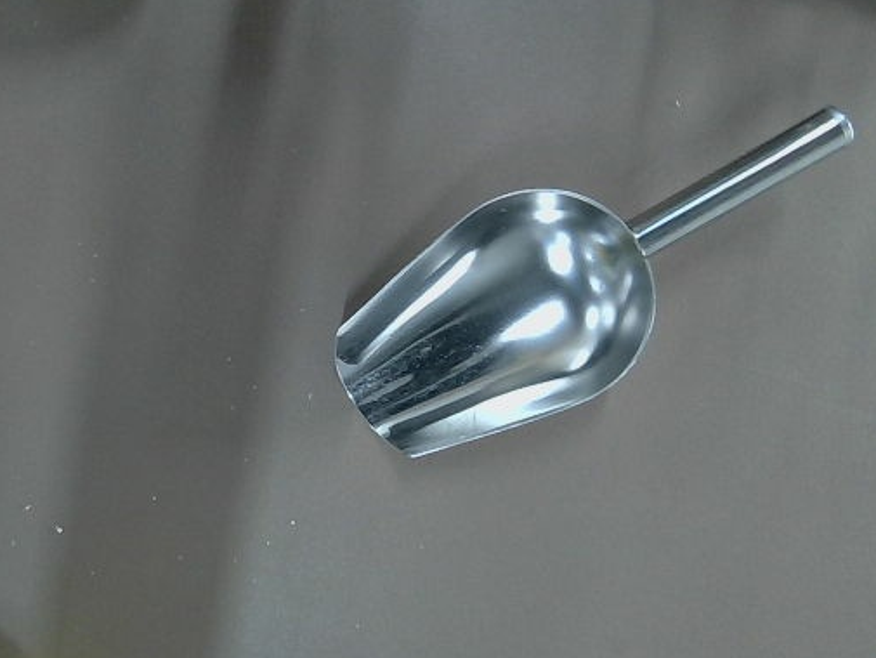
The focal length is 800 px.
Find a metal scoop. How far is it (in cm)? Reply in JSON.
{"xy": [521, 315], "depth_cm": 35.9}
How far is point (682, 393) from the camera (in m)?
0.389
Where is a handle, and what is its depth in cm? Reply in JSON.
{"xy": [824, 132], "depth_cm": 32.7}
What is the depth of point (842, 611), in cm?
39.3
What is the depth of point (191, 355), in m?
0.396
